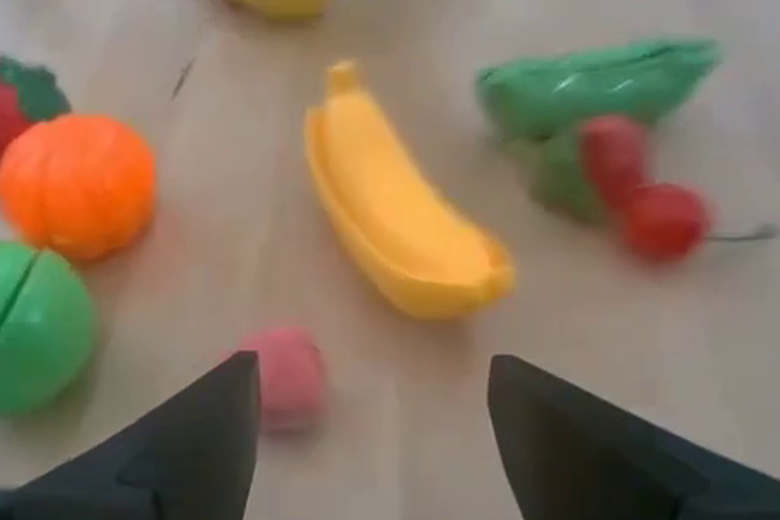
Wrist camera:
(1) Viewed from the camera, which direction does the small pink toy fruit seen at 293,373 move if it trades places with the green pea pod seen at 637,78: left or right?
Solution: Right
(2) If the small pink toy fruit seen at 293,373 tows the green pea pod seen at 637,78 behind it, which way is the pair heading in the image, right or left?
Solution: Left
